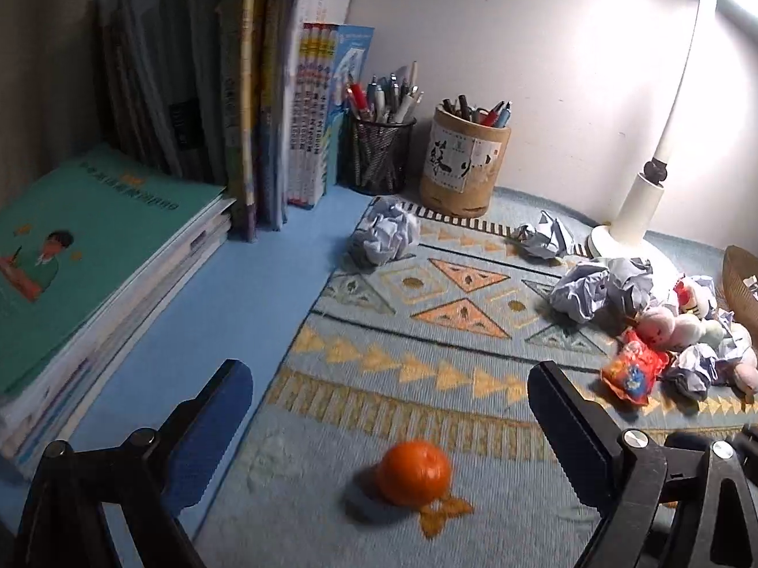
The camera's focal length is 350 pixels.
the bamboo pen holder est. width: 89 mm
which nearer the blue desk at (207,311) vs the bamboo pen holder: the blue desk
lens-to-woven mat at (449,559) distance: 138 mm
